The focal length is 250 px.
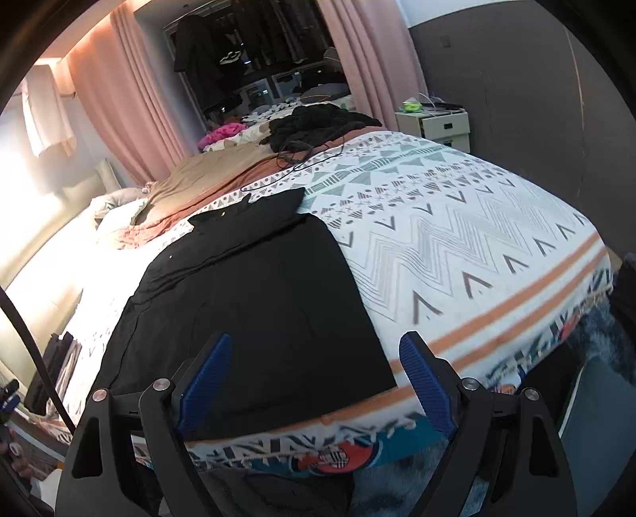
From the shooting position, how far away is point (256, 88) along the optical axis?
6.805 feet

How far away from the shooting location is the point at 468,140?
1272 mm

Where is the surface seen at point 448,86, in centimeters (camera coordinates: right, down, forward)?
(96.4, -131.5, 119.6)

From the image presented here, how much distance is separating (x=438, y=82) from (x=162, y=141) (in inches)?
82.92

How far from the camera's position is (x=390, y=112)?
1446mm

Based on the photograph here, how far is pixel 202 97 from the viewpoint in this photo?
5.084ft

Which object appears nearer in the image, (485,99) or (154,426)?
(154,426)

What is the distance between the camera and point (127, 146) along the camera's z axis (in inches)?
53.24

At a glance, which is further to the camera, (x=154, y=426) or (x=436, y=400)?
(x=436, y=400)

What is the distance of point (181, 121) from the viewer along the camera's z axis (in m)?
1.509

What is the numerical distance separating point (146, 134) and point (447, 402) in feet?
6.919

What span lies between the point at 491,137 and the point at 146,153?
245.0cm

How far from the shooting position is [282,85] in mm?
2103

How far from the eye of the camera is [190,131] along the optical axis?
64.22 inches

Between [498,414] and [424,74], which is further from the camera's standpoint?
[424,74]

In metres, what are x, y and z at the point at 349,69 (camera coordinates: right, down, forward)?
(0.250, -1.377, 1.267)

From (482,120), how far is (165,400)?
1.843 m
